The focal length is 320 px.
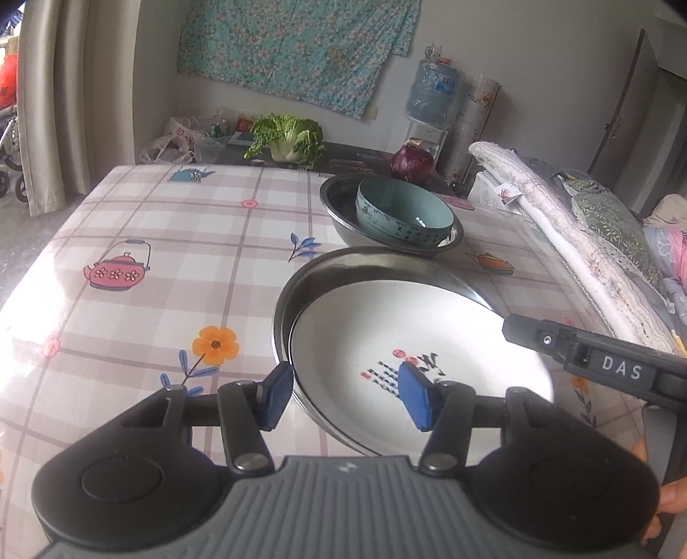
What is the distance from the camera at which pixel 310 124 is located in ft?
1.90

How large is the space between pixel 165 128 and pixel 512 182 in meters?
1.79

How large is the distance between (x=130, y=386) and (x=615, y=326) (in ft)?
2.02

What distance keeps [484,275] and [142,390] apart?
37.9 centimetres

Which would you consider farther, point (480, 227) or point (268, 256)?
point (480, 227)

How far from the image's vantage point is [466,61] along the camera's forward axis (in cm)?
153.0

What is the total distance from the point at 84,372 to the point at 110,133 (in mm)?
1596

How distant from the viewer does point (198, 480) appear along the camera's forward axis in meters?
0.05

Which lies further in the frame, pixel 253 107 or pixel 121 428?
pixel 253 107

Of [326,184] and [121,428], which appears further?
[326,184]

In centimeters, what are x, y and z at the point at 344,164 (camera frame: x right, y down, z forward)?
(-0.4, -28.5, 67.5)

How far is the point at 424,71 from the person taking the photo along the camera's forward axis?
58.94 inches

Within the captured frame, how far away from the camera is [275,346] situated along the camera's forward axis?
18.9 centimetres

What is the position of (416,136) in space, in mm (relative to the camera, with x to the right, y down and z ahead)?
(423, -936, 1725)

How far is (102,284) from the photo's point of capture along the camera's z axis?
230mm

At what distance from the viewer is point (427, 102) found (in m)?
1.60

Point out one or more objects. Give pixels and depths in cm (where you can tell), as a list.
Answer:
- cabbage [286, 140]: 56.7 cm
- shallow steel pan [335, 267]: 26.0 cm
- teal bowl [404, 215]
- steel bowl [344, 202]
- white plate [421, 361]
- counter [150, 224]: 30.6 cm

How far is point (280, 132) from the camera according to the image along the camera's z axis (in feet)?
1.83
